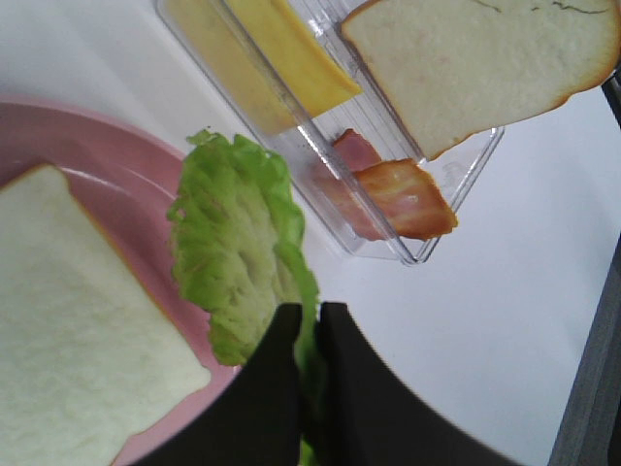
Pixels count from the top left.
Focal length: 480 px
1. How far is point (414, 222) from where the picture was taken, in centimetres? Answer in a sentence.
That's 22.7 centimeters.
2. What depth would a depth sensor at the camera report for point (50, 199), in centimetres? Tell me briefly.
Close to 17.2 centimeters.
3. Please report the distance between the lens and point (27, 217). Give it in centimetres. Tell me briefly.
Close to 16.6 centimeters.
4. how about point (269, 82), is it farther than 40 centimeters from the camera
no
